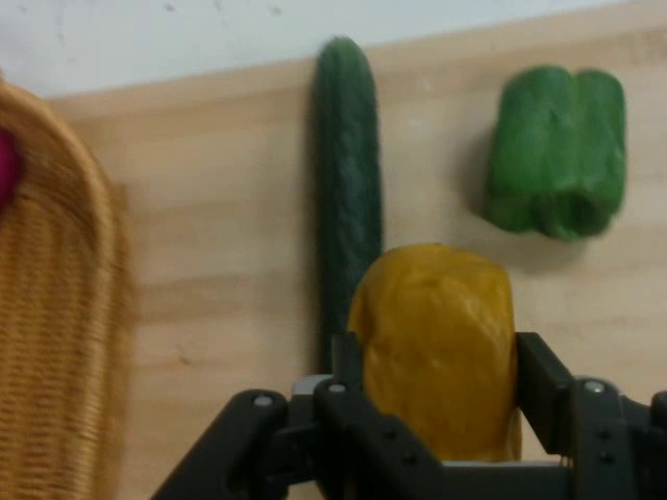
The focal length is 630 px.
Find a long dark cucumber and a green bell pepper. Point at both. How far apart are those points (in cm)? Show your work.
Long dark cucumber: pixel (346, 151), depth ≈ 33.6 cm
Green bell pepper: pixel (557, 167), depth ≈ 29.1 cm
Gap in the image plane ≈ 9.7 cm
Depth gap = 33.6 - 29.1 = 4.5 cm
Straight-line distance = √(gap in the image plane² + depth gap²) = √(9.7² + 4.5²) = 10.7 cm
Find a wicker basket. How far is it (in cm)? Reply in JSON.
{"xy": [64, 249], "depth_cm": 38.5}
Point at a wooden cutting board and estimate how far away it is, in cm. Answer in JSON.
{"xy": [204, 156], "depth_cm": 39.4}
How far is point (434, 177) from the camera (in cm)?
36.6
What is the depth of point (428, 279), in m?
0.172
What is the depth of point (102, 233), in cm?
32.5
